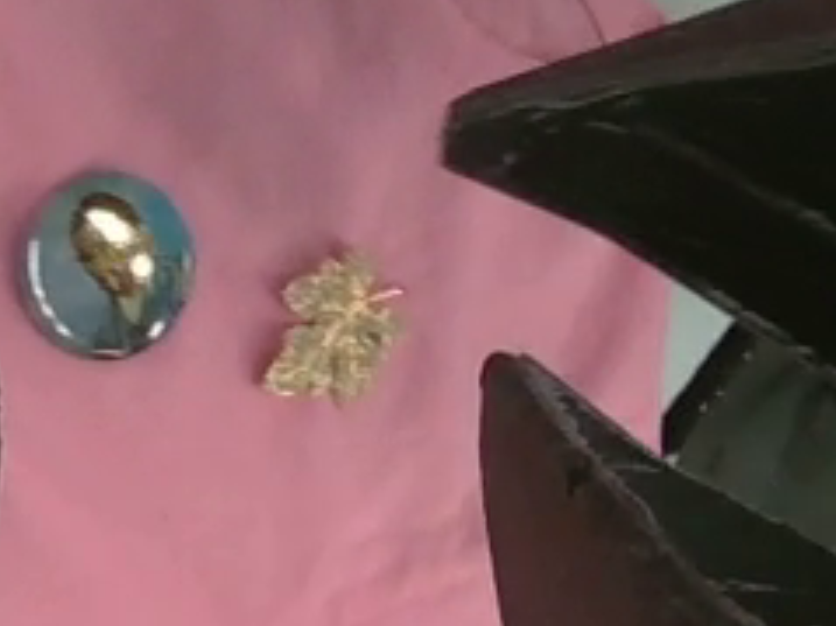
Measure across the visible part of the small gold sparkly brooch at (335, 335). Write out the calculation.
Real size ~ 3.6 cm
Edge pixels: (321, 397), (355, 258)
Apparent size = sqrt((355 - 321)**2 + (397 - 258)**2) = 143 px
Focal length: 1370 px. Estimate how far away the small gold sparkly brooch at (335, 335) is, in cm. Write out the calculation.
Depth = focal length * real size / apparent size = 1370 * 3.6 / 143 = 34.5 cm
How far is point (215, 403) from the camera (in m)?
0.331
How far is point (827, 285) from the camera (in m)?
0.203
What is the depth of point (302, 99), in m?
0.347
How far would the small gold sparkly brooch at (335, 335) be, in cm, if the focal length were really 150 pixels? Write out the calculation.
Depth = focal length * real size / apparent size = 150 * 3.6 / 143 = 3.8 cm
